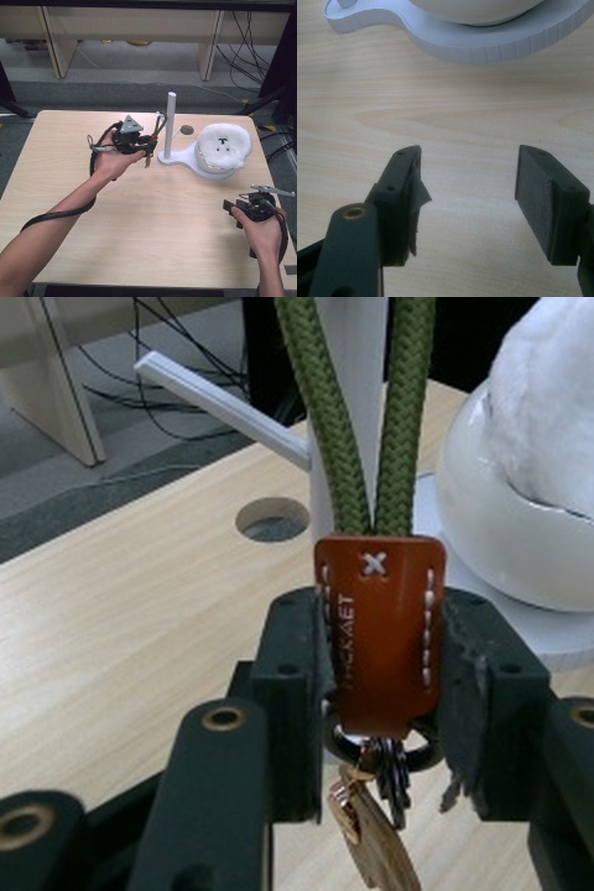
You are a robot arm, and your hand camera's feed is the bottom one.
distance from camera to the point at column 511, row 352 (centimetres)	20.5
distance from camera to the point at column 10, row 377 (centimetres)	166.1
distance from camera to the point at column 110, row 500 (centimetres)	145.8
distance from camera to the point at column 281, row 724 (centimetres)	7.2
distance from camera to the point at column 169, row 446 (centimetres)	164.0
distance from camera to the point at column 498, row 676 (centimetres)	6.8
